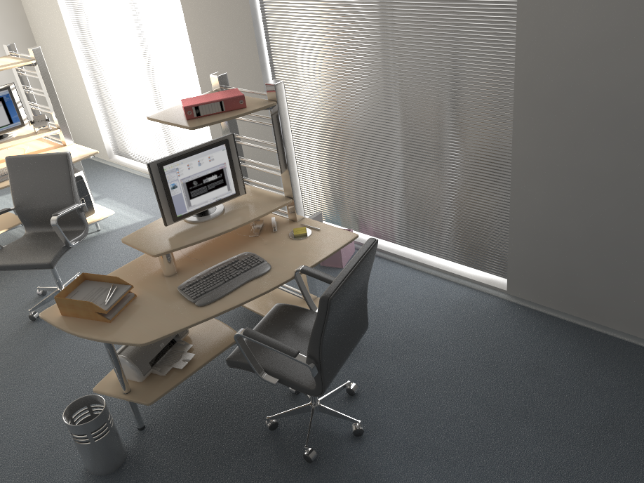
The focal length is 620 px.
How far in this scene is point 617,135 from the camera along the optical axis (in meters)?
3.08

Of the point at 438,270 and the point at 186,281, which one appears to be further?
the point at 438,270

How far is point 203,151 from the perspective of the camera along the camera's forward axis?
11.1 feet

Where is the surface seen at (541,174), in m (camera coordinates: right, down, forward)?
(1.22, -0.37, 3.46)

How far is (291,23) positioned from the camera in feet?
14.1

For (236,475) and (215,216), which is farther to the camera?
(215,216)

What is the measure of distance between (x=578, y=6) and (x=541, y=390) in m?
1.93

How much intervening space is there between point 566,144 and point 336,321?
1604mm

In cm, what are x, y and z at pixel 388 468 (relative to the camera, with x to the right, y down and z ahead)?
(32, 110, 299)

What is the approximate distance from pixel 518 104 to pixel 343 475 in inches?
83.9

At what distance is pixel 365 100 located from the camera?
4.16m

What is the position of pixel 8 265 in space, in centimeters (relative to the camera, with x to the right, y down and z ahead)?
(-208, 16, 414)

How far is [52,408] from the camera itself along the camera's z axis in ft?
12.0

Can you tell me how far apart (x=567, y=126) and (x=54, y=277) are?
3575mm

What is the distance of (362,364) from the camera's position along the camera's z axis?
365cm

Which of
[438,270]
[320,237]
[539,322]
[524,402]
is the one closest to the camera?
[524,402]

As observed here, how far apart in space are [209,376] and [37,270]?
2232 mm

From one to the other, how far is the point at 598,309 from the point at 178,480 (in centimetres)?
251

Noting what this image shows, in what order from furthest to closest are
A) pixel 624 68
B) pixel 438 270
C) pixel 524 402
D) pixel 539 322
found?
1. pixel 438 270
2. pixel 539 322
3. pixel 524 402
4. pixel 624 68

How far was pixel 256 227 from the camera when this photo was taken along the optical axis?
146 inches

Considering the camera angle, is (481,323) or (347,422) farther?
(481,323)

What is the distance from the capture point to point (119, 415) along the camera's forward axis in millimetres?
3538

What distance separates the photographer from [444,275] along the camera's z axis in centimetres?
429
